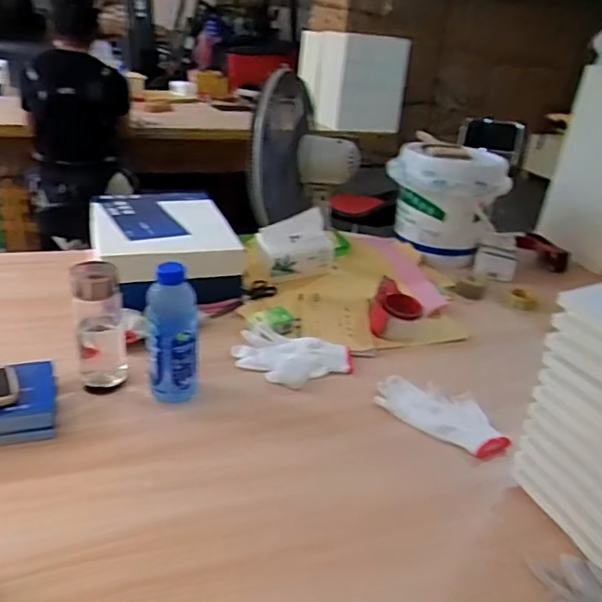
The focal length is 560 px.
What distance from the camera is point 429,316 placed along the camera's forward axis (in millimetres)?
1205

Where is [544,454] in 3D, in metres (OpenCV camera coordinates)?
(0.292, 0.185, 0.671)

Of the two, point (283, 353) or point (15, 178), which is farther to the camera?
point (15, 178)

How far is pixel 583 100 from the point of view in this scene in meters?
1.647

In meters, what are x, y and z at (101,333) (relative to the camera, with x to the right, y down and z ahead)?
(-0.283, 0.046, 0.792)

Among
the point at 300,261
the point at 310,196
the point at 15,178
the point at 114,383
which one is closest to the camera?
the point at 114,383

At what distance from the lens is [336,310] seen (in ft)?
3.570

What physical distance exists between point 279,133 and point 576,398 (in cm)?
106.2

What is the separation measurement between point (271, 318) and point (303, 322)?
0.270 ft

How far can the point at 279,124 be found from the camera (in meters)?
1.437

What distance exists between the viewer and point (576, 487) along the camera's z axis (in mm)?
632

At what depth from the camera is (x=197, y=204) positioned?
123.1cm

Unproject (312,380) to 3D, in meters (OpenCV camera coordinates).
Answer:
(0.018, 0.126, 0.882)

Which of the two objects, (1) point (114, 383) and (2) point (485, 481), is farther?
(1) point (114, 383)

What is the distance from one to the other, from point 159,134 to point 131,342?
1.689 m

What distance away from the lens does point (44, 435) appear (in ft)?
2.350

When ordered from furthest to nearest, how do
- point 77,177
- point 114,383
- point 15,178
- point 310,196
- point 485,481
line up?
1. point 15,178
2. point 77,177
3. point 310,196
4. point 114,383
5. point 485,481

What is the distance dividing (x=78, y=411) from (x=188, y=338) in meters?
0.186

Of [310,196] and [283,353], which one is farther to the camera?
[310,196]

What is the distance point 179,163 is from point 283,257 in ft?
4.952

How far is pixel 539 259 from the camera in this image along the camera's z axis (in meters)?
1.445

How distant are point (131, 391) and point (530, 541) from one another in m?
0.567

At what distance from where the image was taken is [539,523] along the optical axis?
673mm
